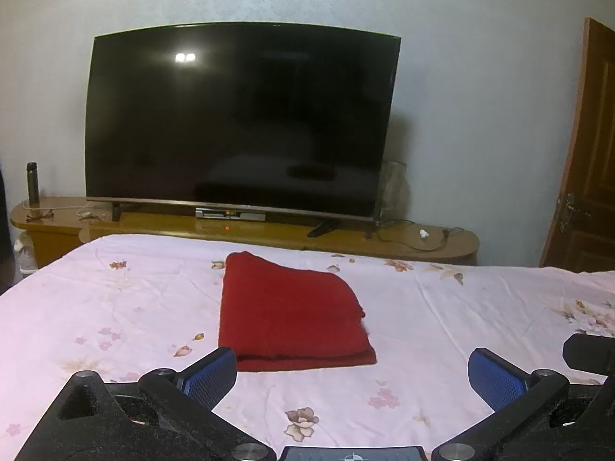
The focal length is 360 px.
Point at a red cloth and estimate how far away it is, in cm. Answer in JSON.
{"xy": [281, 317], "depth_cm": 53.1}
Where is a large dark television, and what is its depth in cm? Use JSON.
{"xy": [271, 117], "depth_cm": 113.5}
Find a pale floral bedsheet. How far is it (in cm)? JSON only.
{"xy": [123, 306], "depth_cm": 51.8}
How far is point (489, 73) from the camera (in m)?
1.352
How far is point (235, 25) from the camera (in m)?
0.974
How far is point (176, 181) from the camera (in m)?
1.196
